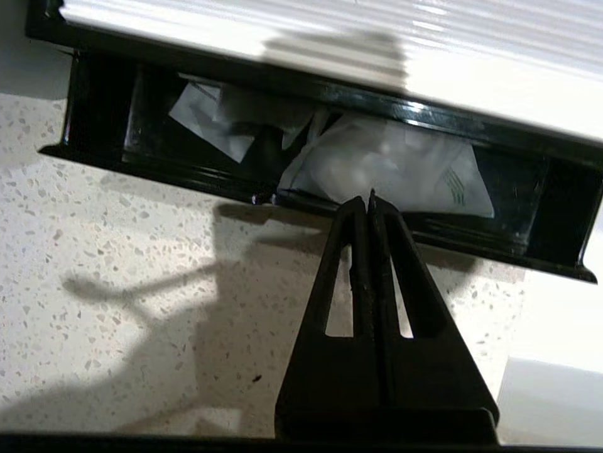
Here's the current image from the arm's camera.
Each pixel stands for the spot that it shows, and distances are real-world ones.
- distance from the spot at (480,51) to the spot at (146,145)? Tell me briefly.
- It comes to 5.9 inches.
- Of the spot at (146,145) and the spot at (275,28), which one is farther from the camera? Tell me briefly.
- The spot at (146,145) is further.
- How far does the camera sit from the spot at (363,420)? Tell me briefly.
- Around 2.6 inches.
- Say the depth of the spot at (448,75). Tell me briefly.
- That's 5.2 inches.
- Calculate the distance from the spot at (275,28) to the spot at (363,420). Tell me briefly.
- The distance is about 4.8 inches.
- What's the length of the vector from the spot at (448,75) to the spot at (76,85)? Tell me briefly.
- Estimated: 5.4 inches.
- Quick one: the spot at (76,85) or the spot at (598,72), which is farther out from the camera? Tell me briefly.
- The spot at (76,85) is the farther one.
- Range to the spot at (480,51)? Tell me briefly.
- Estimated at 5.2 inches.
